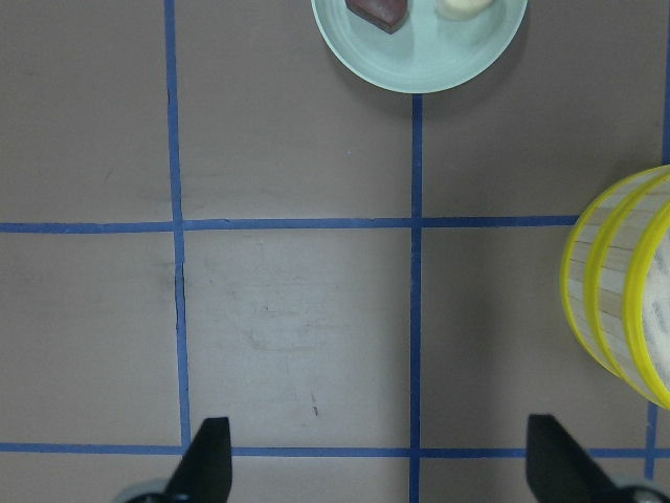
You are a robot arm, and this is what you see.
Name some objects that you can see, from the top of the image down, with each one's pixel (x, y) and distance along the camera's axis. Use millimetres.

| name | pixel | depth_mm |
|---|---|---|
| light green plate | [430, 52] | 462 |
| yellow and white cylinder | [616, 263] | 385 |

